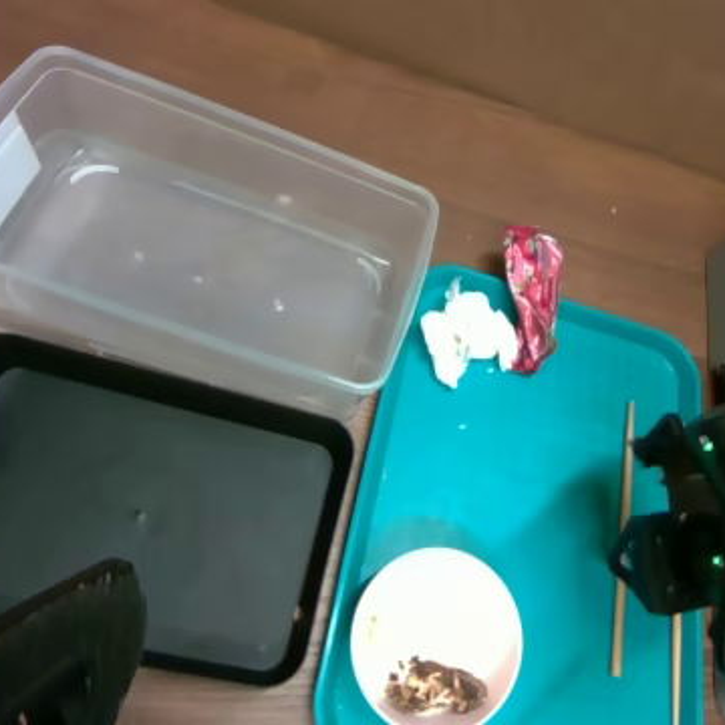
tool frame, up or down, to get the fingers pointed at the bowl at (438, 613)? down
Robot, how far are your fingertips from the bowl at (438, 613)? approx. 41 centimeters
